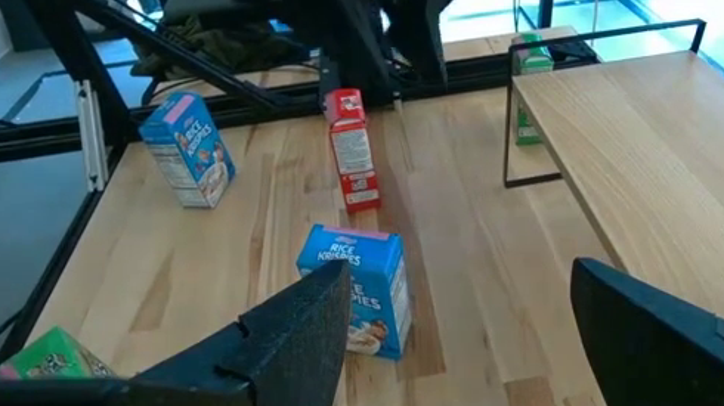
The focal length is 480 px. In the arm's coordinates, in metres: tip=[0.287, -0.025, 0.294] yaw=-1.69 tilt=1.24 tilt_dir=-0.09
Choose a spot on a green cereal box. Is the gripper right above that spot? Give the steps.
Green cereal box: at (52, 358)
Spot straight below the gripper: below the picture
Error right in the picture ≈ -0.271 m
Error up in the picture ≈ 0.101 m
Picture right, in the arm's axes = (cos(yaw), sin(yaw)) = (cos(-1.69), sin(-1.69)) = (-0.119, -0.993)
Picture up, in the arm's axes = (-sin(yaw), cos(yaw)) = (0.993, -0.119)
Move = error right × picture right + error up × picture up = -0.271 × (-0.119, -0.993) + 0.101 × (0.993, -0.119) = (0.133, 0.257) m
Goal = tip + move = (0.287, -0.025) + (0.133, 0.257) = (0.420, 0.232) m
Length of the move = √(0.133² + 0.257²) = 0.289 m
Lined up (within 0.02 m)? 0.289 ≥ 0.02, so no
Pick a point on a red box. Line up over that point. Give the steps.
Red box: at (345, 112)
Spot straight below the gripper: below the picture
Error right in the picture ≈ -0.106 m
Error up in the picture ≈ 0.374 m
Picture right, in the arm's axes = (cos(yaw), sin(yaw)) = (cos(-1.69), sin(-1.69)) = (-0.119, -0.993)
Picture up, in the arm's axes = (-sin(yaw), cos(yaw)) = (0.993, -0.119)
Move = error right × picture right + error up × picture up = -0.106 × (-0.119, -0.993) + 0.374 × (0.993, -0.119) = (0.384, 0.061) m
Goal = tip + move = (0.287, -0.025) + (0.384, 0.061) = (0.671, 0.036) m
Length of the move = √(0.384² + 0.061²) = 0.389 m
Lined up already (within 0.02 m)? 0.389 ≥ 0.02, so no
